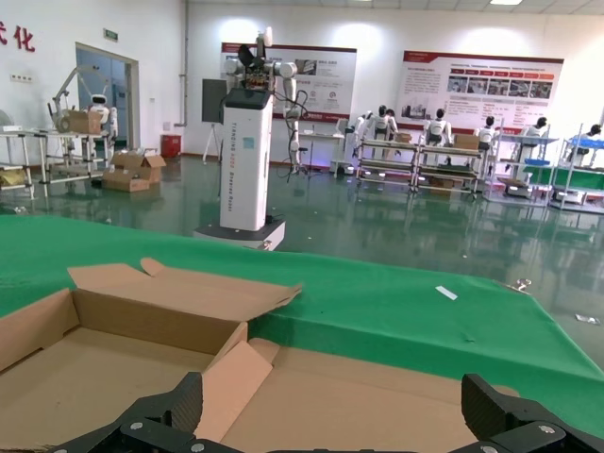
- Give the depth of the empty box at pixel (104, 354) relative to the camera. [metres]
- about 0.44 meters
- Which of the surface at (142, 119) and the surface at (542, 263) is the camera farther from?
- the surface at (142, 119)
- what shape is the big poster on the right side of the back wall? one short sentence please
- it's rectangular.
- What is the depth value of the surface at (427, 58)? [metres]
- about 6.01 meters
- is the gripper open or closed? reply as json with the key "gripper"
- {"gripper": "open"}
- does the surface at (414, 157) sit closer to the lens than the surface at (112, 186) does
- no
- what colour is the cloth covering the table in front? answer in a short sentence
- the cloth is green.
